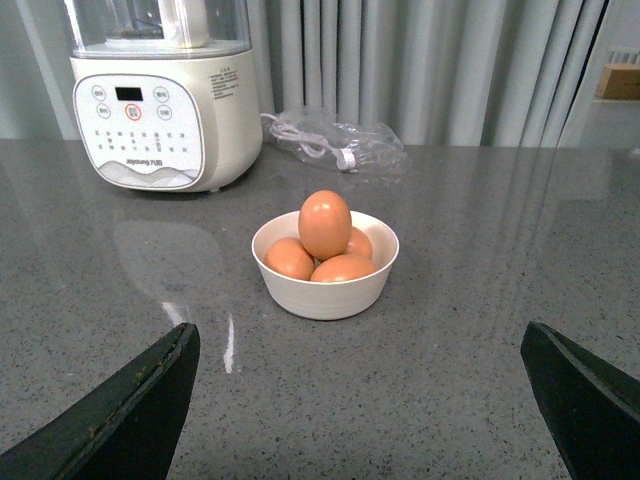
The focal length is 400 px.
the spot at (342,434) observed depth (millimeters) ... 231
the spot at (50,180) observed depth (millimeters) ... 580
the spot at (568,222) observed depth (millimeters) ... 459
